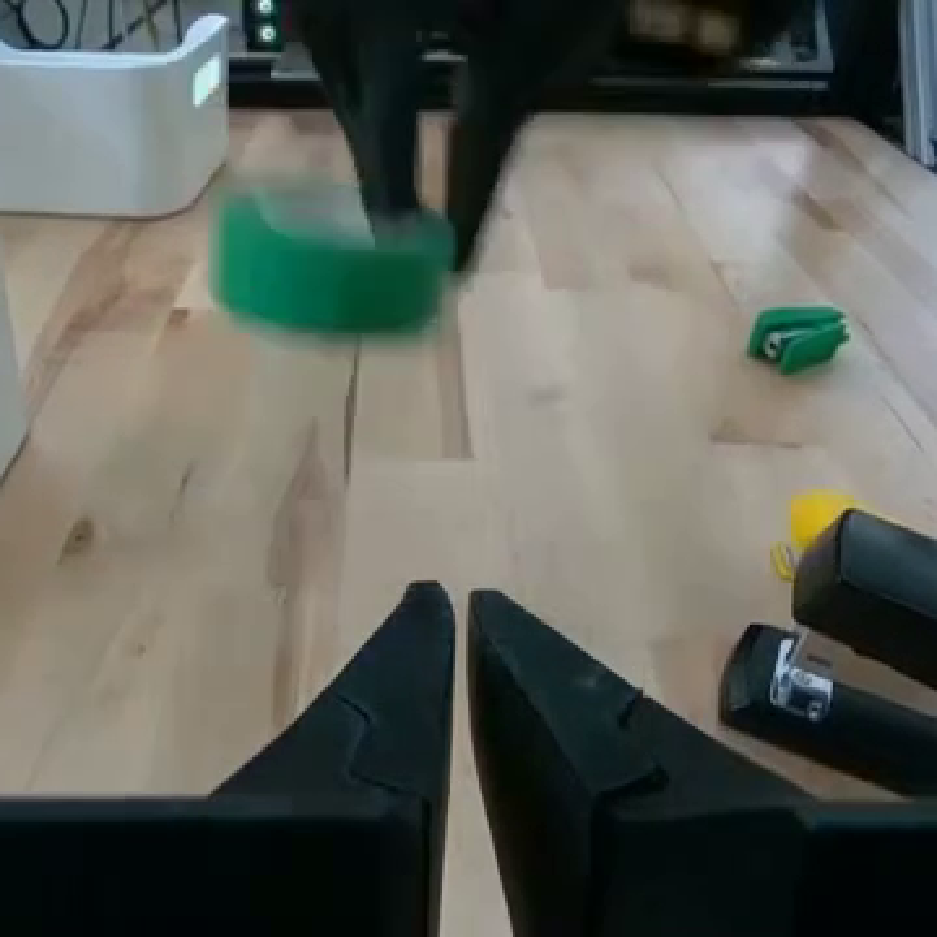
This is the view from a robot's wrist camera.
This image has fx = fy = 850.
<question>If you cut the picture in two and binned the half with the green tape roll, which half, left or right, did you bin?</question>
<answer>left</answer>
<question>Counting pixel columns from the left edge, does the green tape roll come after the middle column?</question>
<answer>no</answer>
